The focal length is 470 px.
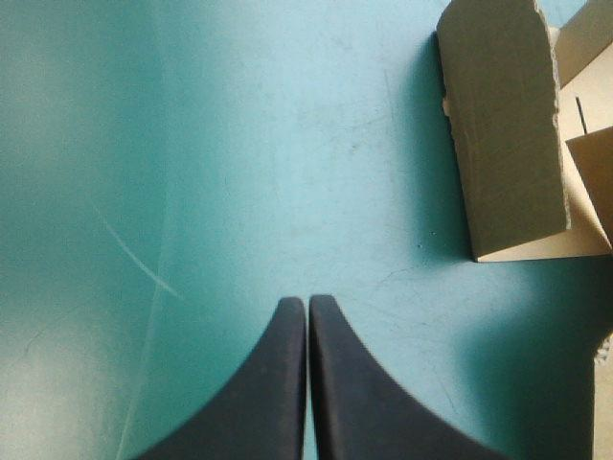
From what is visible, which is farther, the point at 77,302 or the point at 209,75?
the point at 209,75

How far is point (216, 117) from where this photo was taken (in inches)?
12.82

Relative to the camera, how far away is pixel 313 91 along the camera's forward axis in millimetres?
342

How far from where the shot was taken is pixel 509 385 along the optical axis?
30.2cm

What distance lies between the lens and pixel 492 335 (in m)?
0.309

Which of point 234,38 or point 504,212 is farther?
point 234,38

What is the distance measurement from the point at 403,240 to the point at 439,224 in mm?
28

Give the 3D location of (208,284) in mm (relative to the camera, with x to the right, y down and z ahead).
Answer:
(-58, 48, 293)

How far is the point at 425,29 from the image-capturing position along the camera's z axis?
0.371 m

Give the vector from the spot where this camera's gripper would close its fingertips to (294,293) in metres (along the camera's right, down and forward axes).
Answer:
(-0.007, 0.024, 0.179)

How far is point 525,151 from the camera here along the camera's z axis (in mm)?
270

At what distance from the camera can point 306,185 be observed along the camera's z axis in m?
0.321

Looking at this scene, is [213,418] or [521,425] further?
[521,425]

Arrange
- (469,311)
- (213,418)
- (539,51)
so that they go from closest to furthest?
1. (213,418)
2. (539,51)
3. (469,311)

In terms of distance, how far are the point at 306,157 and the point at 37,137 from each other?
0.567 feet

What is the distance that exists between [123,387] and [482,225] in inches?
9.48

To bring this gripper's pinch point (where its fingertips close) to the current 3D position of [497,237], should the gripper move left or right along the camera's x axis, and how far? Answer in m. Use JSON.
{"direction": "right", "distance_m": 0.119}

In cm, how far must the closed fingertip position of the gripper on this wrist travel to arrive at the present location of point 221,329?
18.0

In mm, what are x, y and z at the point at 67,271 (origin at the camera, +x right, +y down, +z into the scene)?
(-140, 39, 284)

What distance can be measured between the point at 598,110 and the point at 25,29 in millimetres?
418

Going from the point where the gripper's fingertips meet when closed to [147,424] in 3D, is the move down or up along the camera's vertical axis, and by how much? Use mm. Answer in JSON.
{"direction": "down", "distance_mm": 90}

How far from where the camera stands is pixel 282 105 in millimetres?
335

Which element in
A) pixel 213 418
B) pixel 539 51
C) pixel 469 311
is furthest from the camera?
pixel 469 311

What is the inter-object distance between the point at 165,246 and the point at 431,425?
0.253 metres

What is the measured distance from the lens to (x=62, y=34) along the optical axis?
326mm

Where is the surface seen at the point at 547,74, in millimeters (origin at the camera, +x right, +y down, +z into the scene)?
(129, -70, 252)

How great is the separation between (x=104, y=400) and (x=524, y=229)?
0.255m
